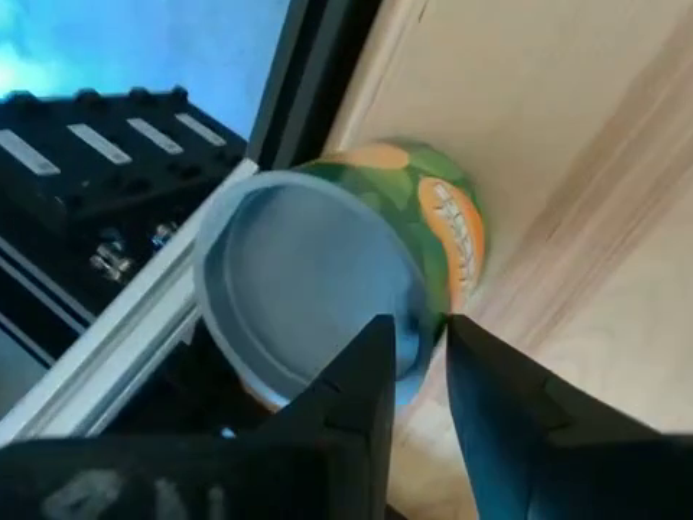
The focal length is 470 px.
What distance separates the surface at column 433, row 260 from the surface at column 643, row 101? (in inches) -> Approximately 2.6 inches.
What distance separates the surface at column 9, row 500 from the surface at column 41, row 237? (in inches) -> Approximately 10.0 inches.
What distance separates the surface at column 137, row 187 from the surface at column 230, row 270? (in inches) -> Approximately 8.2 inches.
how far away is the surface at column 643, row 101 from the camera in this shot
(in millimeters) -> Somewhere near 109 millimeters.
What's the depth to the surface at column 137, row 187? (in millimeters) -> It's 302 millimeters away.
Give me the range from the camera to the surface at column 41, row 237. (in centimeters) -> Estimated at 25.3 centimeters.
